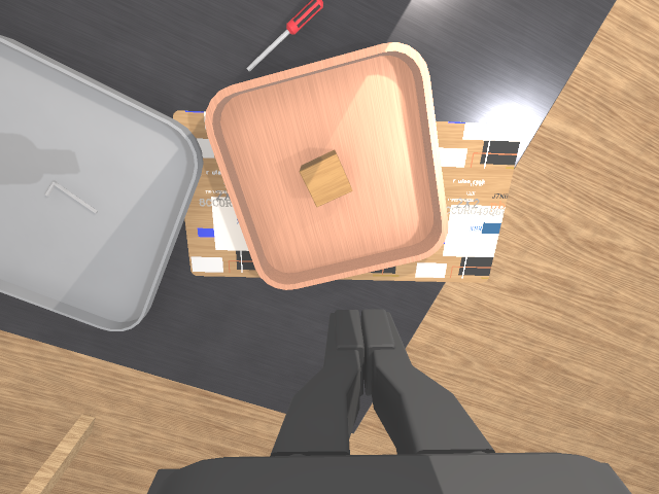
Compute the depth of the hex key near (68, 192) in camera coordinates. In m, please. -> 0.439 m.
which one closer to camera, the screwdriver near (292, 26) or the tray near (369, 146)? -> The screwdriver.
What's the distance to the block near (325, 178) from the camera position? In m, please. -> 0.399 m.
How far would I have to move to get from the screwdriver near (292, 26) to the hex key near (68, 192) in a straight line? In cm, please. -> 33.6 cm.
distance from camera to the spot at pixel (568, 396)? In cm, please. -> 152.2 cm.
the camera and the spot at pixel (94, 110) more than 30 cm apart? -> Yes.
